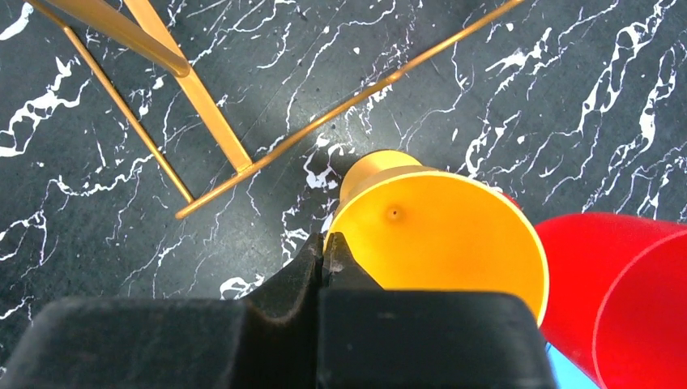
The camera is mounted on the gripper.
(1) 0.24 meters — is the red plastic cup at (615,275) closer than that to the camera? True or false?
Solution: True.
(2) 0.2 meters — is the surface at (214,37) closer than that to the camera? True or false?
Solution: False.
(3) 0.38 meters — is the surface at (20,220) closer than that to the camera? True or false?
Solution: True.
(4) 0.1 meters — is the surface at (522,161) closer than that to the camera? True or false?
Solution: False.
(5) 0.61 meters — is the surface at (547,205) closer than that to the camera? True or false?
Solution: True.
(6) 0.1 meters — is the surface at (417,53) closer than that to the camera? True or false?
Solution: False.
